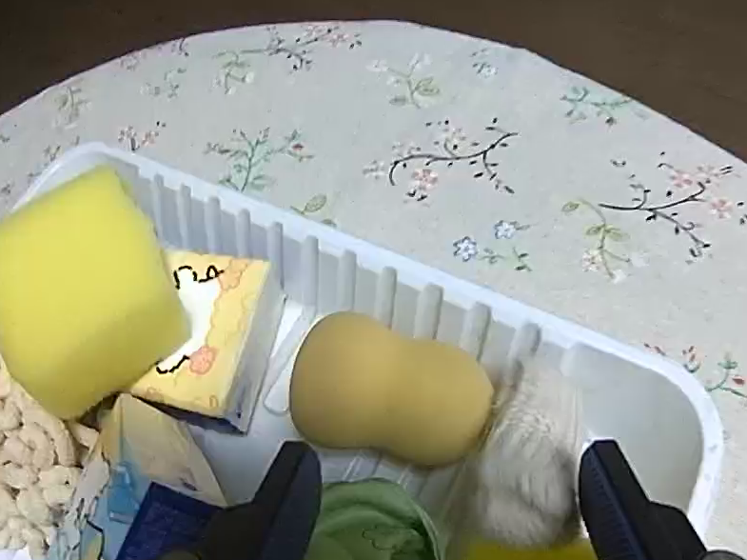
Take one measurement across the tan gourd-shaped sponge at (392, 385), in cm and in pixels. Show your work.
Real span: about 3.2 cm
Edge pixels: (379, 450), (402, 336)
Apparent span = sqrt((402 - 379)^2 + (450 - 336)^2) = 116 px
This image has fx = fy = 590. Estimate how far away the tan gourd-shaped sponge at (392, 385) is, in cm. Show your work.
Depth = focal length * real span / apparent span = 590 * 3.2 / 116 = 16.3 cm
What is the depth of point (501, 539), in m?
0.12
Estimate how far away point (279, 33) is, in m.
0.28
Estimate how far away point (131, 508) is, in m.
0.11
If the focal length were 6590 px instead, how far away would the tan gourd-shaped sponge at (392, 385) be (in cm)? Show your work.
Depth = focal length * real span / apparent span = 6590 * 3.2 / 116 = 181.8 cm
